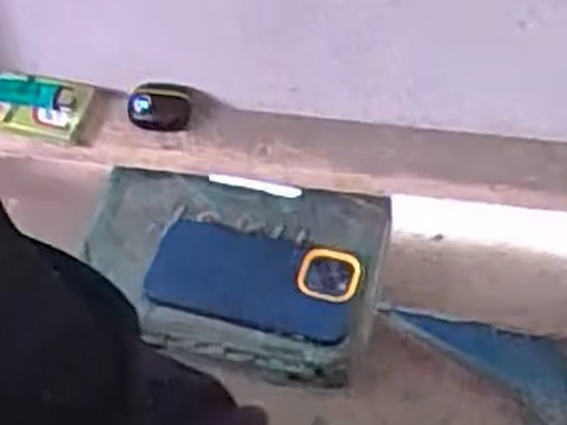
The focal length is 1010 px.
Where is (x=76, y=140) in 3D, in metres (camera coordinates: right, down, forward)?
(-0.178, -0.062, 0.867)

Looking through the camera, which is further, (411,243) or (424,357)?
(411,243)

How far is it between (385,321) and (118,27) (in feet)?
1.094

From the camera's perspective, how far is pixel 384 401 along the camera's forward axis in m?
0.809

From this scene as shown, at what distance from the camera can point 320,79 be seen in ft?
2.771

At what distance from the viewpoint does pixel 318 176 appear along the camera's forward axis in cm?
85.7

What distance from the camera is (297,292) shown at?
0.807m

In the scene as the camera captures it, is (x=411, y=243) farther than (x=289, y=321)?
Yes

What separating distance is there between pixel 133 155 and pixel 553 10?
1.181 ft

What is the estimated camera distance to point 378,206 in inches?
33.76

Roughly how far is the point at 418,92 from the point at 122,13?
10.02 inches

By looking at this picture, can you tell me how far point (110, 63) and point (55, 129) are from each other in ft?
0.254

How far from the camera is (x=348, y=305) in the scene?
79.8 cm

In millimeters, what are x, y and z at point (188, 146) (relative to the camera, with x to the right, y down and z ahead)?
(-81, -56, 861)

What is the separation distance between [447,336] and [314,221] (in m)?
0.157

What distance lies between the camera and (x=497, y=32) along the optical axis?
78.1 centimetres

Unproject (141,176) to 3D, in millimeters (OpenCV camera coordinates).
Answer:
(-124, -31, 876)

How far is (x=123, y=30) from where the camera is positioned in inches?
33.75

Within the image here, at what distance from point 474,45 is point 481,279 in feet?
0.693

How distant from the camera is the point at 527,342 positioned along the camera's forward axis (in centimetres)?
76.2
